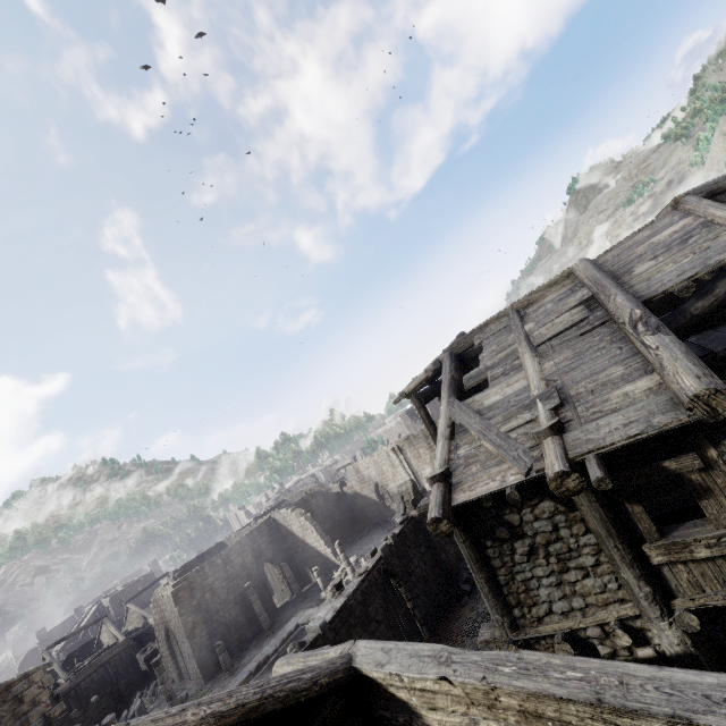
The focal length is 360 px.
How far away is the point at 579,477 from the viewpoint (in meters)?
5.74

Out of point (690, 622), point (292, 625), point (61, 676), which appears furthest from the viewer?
point (61, 676)

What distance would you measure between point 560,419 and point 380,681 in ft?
16.7

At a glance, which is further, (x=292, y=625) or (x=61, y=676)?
(x=61, y=676)

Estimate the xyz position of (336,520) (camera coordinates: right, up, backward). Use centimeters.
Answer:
(-294, -1734, -4006)

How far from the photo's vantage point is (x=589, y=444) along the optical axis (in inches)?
233

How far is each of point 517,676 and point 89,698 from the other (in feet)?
153

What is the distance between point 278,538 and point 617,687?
118ft

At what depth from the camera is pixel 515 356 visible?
9305 millimetres

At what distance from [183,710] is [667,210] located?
13.4m

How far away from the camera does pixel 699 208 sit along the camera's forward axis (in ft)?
26.5

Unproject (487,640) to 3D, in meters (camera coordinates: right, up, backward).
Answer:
(2.57, -5.74, -7.52)

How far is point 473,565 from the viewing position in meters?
7.51

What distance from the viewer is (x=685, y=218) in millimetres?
8297

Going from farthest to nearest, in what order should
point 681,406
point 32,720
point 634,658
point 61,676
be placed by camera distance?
1. point 61,676
2. point 32,720
3. point 634,658
4. point 681,406

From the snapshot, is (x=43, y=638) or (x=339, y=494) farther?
(x=43, y=638)

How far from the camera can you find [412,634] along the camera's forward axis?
15.7 metres

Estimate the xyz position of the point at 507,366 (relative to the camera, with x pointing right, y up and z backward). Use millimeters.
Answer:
(3704, -102, -9297)

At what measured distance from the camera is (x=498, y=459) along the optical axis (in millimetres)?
7180

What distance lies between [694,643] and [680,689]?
202 inches

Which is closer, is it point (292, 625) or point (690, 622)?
point (690, 622)

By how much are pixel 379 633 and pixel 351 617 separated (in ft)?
5.27

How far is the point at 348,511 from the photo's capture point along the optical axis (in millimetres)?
41844
